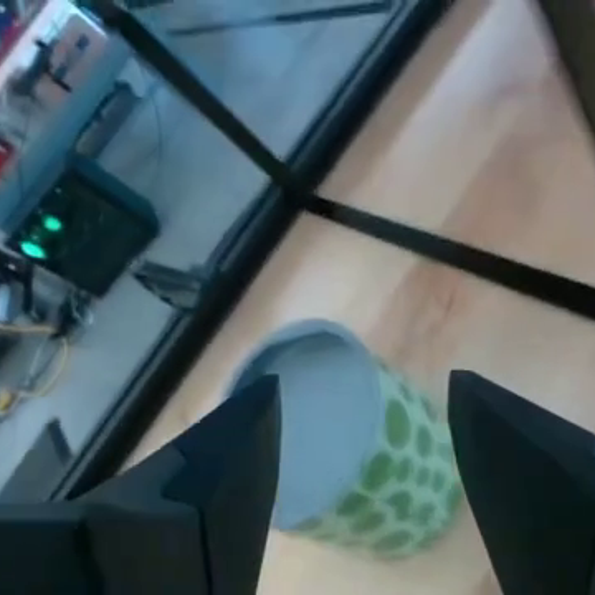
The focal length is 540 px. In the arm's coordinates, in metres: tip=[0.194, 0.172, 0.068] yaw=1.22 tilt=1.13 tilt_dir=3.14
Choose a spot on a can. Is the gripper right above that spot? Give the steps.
Can: at (356, 445)
Going straight down, the gripper lands at: (513, 508)
Error right in the image ~ -0.021 m
Error up in the image ~ 0.006 m
Image right, in the arm's axes = (cos(yaw), sin(yaw)) = (cos(1.22), sin(1.22)) = (0.344, 0.939)
Image up, in the arm's axes = (-sin(yaw), cos(yaw)) = (-0.939, 0.344)
Move = error right * image right + error up * image up = -0.021 * (0.344, 0.939) + 0.006 * (-0.939, 0.344) = (-0.013, -0.018) m
Goal = tip + move = (0.194, 0.172) + (-0.013, -0.018) = (0.181, 0.154) m
Distance to move = sqrt((-0.013)**2 + (-0.018)**2) = 0.022 m
Lined up (within 0.02 m)? 0.022 >= 0.02, so no
